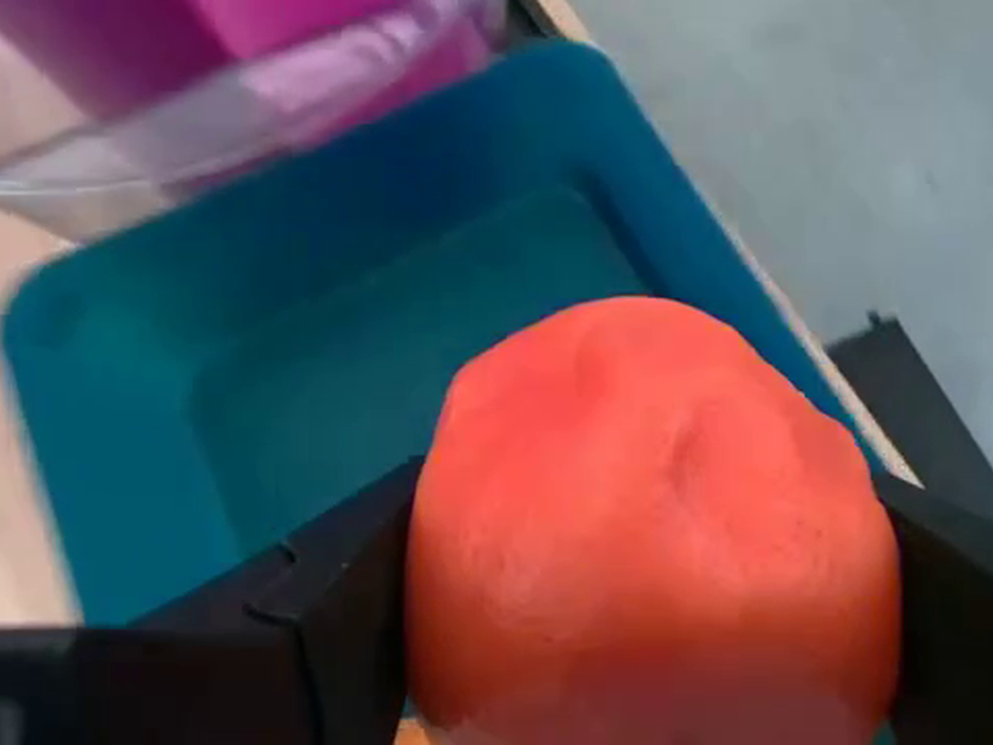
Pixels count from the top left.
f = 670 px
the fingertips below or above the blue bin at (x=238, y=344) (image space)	below
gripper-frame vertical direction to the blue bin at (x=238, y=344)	down
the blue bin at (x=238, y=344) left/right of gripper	left
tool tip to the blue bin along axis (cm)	13
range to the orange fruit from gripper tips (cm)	4
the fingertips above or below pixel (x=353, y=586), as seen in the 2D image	above
